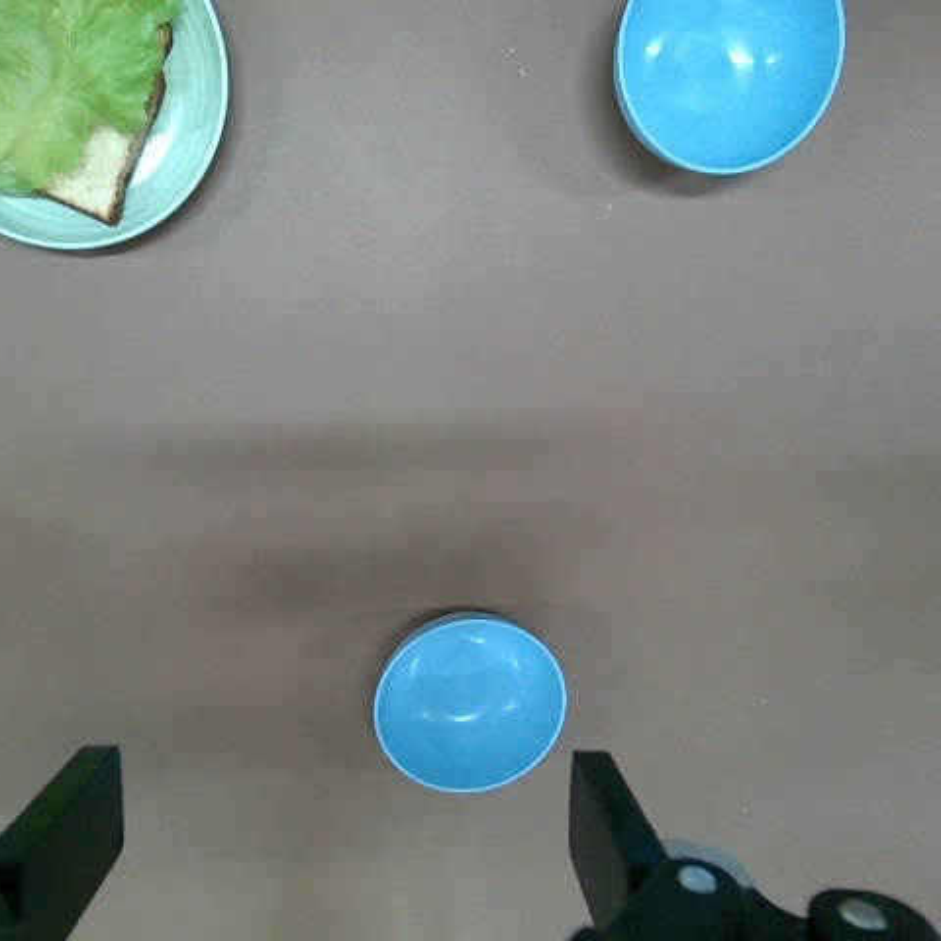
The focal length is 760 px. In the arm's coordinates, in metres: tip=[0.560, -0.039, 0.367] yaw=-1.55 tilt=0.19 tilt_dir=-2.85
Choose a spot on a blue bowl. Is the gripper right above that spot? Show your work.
Blue bowl: pixel (473, 691)
Spot straight below the gripper: (355, 426)
Error right in the image ~ 0.081 m
Error up in the image ~ -0.200 m
Image right, in the arm's axes = (cos(yaw), sin(yaw)) = (cos(-1.55), sin(-1.55)) = (0.021, -1.000)
Image up, in the arm's axes = (-sin(yaw), cos(yaw)) = (1.000, 0.021)
Move = error right * image right + error up * image up = 0.081 * (0.021, -1.000) + (-0.200) * (1.000, 0.021) = (-0.198, -0.085) m
New position = tip + move = (0.560, -0.039) + (-0.198, -0.085) = (0.362, -0.124) m
Distance to move = sqrt((-0.198)**2 + (-0.085)**2) = 0.215 m
Lined up (within 0.02 m)? 0.215 >= 0.02, so no
